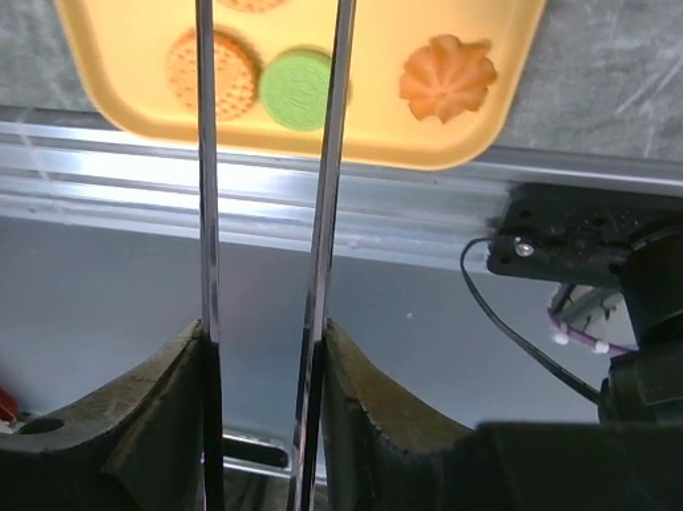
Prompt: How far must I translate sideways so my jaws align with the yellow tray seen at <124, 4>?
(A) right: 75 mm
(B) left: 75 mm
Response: B

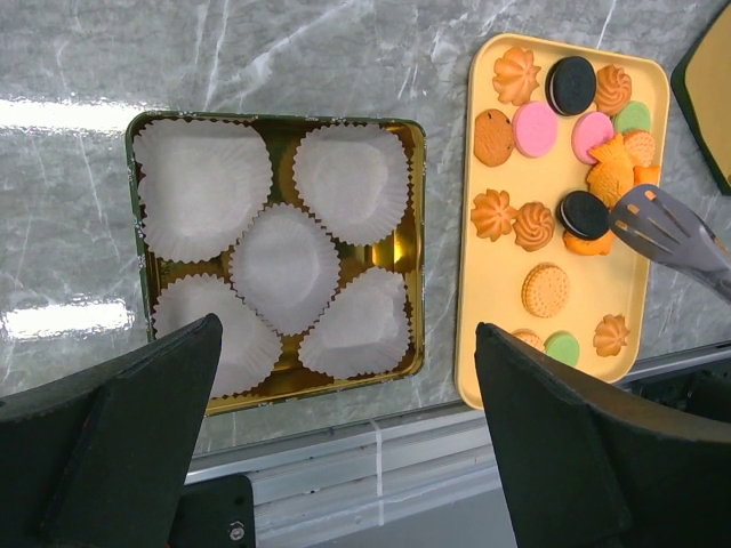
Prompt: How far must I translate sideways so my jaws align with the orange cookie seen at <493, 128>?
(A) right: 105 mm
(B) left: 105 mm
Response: A

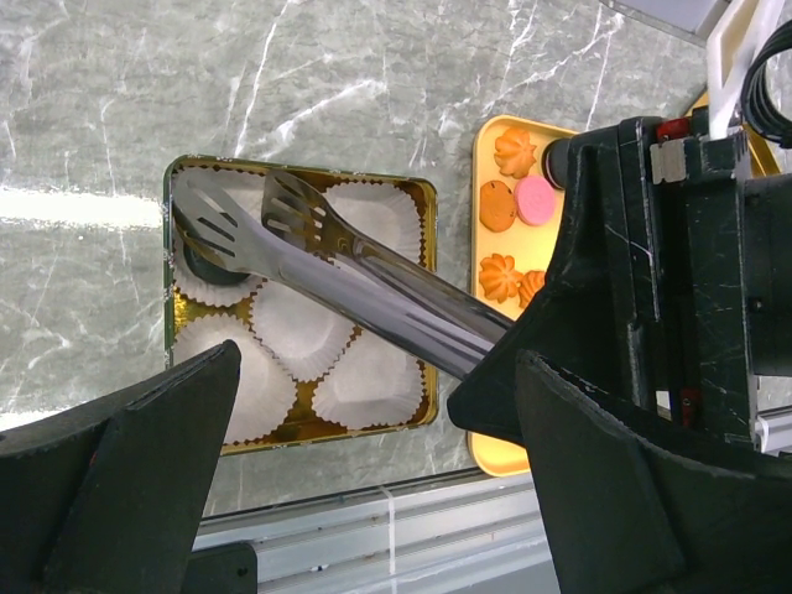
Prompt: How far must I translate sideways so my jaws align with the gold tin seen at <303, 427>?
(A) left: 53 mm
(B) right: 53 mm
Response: A

